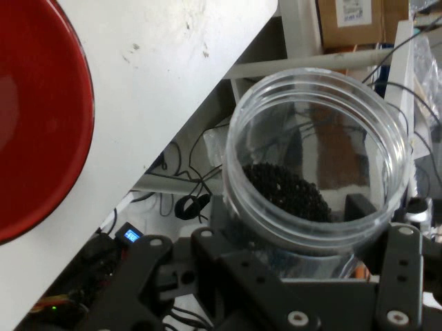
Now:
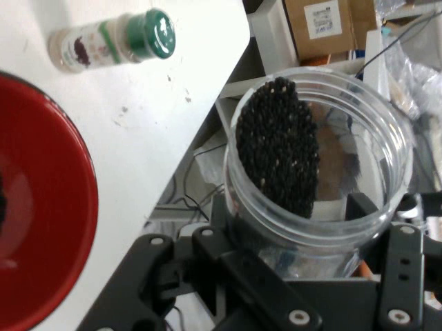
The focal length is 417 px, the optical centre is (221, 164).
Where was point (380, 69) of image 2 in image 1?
[408, 59]
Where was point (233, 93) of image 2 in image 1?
[251, 73]
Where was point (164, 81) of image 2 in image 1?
[182, 27]
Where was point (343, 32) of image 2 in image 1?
[373, 22]
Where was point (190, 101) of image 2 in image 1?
[207, 57]
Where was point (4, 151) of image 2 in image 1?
out of view
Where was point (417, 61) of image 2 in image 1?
out of view
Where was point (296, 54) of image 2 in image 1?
[321, 41]
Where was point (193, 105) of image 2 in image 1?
[210, 62]
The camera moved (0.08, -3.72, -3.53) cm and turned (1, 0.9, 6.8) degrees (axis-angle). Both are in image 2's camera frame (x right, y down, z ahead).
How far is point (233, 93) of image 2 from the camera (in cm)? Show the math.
Same point in image 1: (251, 73)
Lens distortion: small
Without the rotation = (251, 73) rotated by (-1, -0.9, -6.8) degrees = (234, 78)
Parallax in y = 78 − 93 = -15 px
Pixels from centre = 78 − 164 = -86 px
Depth = (focal length × move down − pixels from centre × move ahead) / parallax = (417 × (-3.72) − (-86) × (-3.53)) / (-15) = (-1551.24 − 303.58) / (-15) = -1854.82 / (-15) = 123.7 cm
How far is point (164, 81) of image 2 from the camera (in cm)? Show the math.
Same point in image 1: (182, 27)
Lens distortion: small
Without the rotation = (182, 27) rotated by (-1, -0.9, -6.8) degrees = (160, 41)
Parallax in y = 41 − 81 = -40 px
Pixels from centre = 41 − 164 = -123 px
Depth = (focal length × move down − pixels from centre × move ahead) / parallax = (417 × (-3.72) − (-123) × (-3.53)) / (-40) = (-1551.24 − 434.19) / (-40) = -1985.43 / (-40) = 49.6 cm
